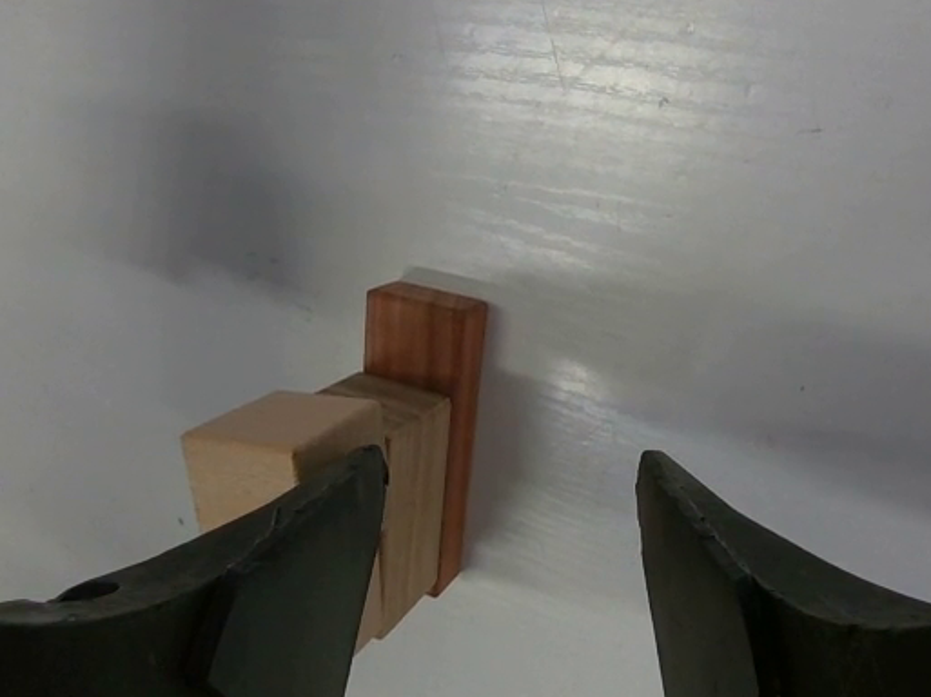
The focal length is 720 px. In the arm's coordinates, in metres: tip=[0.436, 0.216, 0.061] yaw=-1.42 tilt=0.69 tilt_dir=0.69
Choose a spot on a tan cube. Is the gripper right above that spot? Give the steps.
Tan cube: pixel (416, 414)
Going straight down, the gripper lands at: (584, 402)
Offset right in the picture ≈ -0.032 m
Offset up in the picture ≈ 0.002 m
Picture right, in the arm's axes = (cos(yaw), sin(yaw)) = (cos(-1.42), sin(-1.42)) = (0.150, -0.989)
Picture up, in the arm's axes = (-sin(yaw), cos(yaw)) = (0.989, 0.150)
Move = offset right · picture right + offset up · picture up = -0.032 · (0.150, -0.989) + 0.002 · (0.989, 0.150) = (-0.003, 0.032) m
Goal = tip + move = (0.436, 0.216) + (-0.003, 0.032) = (0.433, 0.248) m
Distance to move = √((-0.003)² + 0.032²) = 0.032 m
Lined up (within 0.02 m)? 0.032 ≥ 0.02, so no
